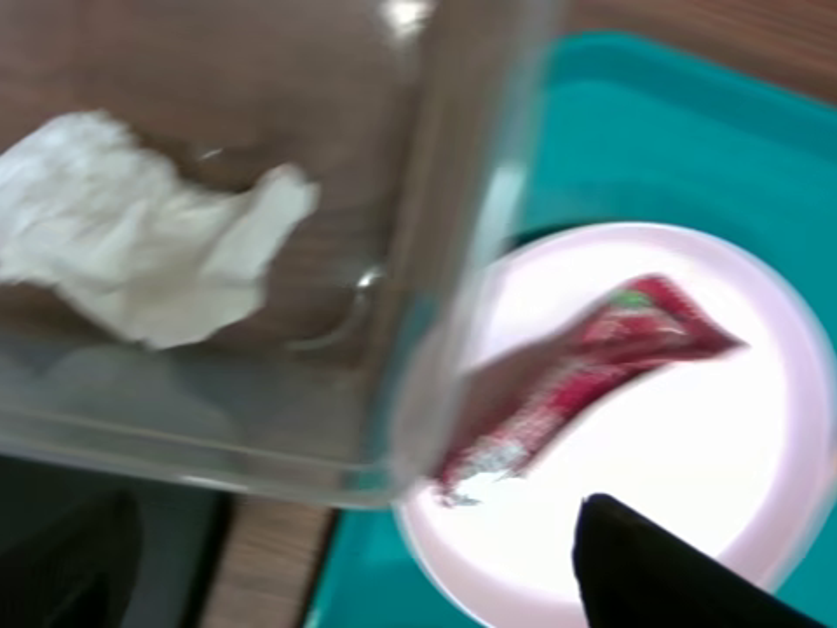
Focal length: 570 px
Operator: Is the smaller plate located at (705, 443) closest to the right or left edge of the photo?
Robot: right
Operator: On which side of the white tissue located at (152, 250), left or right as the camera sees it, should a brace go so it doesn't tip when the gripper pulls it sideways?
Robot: right
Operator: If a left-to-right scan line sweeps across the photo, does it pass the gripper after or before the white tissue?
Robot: after
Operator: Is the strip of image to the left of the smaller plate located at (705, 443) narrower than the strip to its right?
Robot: no
